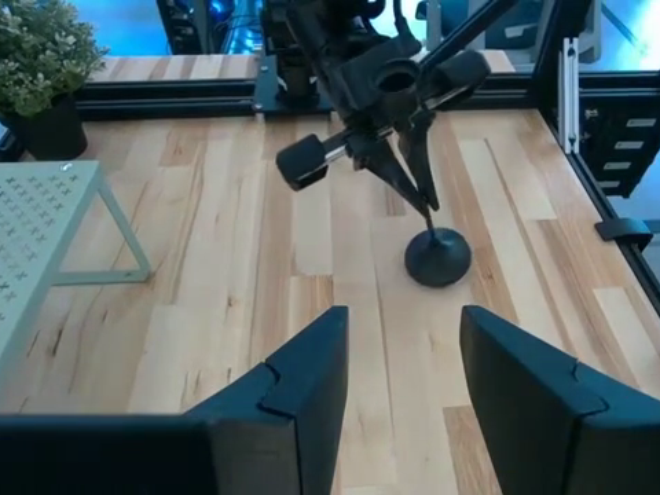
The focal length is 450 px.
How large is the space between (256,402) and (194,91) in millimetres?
710

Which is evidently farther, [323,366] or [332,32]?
[332,32]

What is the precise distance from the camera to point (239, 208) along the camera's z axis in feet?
1.794

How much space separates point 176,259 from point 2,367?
0.770 feet

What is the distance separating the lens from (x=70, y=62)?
0.510 m

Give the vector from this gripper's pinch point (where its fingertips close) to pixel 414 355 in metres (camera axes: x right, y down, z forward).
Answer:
(0.059, 0.079, 0.298)

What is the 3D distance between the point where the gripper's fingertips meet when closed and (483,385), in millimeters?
25

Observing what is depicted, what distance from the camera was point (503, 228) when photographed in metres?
0.506

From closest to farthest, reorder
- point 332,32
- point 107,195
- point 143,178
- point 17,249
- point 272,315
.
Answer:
1. point 17,249
2. point 332,32
3. point 107,195
4. point 272,315
5. point 143,178

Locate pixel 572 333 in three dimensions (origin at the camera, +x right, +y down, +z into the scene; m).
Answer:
(0.235, 0.083, 0.410)

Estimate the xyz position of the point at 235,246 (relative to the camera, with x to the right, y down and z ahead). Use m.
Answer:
(-0.103, 0.000, 0.504)

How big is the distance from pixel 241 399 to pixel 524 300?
43.1 centimetres

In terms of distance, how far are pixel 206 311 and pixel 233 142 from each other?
28.1 centimetres

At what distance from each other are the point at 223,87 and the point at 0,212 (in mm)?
415

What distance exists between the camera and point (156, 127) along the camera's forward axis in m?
0.668

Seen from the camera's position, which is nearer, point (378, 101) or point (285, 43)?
point (378, 101)

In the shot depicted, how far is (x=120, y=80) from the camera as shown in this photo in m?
0.721

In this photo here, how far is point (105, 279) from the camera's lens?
1.578 ft

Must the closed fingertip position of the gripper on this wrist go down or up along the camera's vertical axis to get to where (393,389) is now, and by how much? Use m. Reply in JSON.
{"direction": "down", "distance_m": 0.104}

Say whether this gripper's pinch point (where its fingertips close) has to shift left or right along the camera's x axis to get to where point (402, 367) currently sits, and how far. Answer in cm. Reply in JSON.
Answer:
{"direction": "right", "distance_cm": 4.6}

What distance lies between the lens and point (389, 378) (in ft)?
1.285

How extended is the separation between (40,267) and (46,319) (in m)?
0.170

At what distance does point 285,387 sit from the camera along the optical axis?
0.068 metres

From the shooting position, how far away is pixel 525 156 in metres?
0.594

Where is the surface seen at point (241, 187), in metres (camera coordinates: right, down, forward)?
(-0.110, -0.075, 0.570)

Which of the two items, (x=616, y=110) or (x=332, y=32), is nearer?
(x=332, y=32)

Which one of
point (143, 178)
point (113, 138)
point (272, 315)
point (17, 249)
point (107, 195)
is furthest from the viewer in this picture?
point (113, 138)
